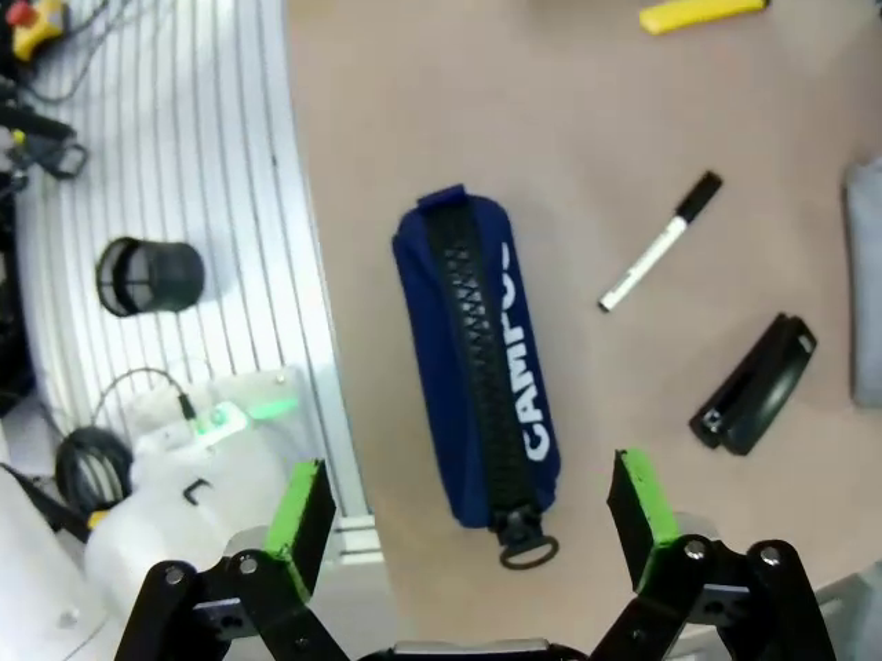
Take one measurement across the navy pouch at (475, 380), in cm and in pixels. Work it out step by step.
Actual size ≈ 8.4 cm
Opposite edges: (423, 391), (539, 367)
Apparent size = √((539 − 423)² + (391 − 367)²) = 118 px
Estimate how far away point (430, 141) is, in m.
0.346
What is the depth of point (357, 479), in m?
0.524
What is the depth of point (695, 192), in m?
0.327
